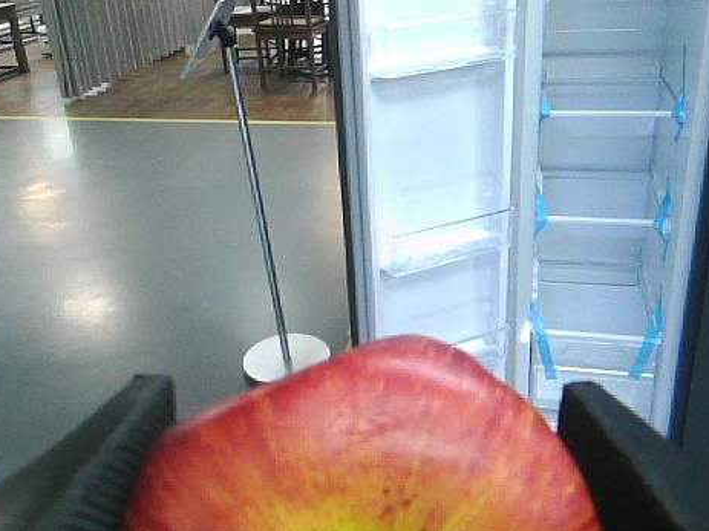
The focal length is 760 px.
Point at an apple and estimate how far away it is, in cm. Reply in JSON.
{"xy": [377, 493], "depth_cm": 8.7}
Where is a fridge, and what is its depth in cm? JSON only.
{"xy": [530, 46], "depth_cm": 144.0}
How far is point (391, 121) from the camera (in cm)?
136.2
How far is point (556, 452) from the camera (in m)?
0.10
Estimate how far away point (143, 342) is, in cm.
257.6
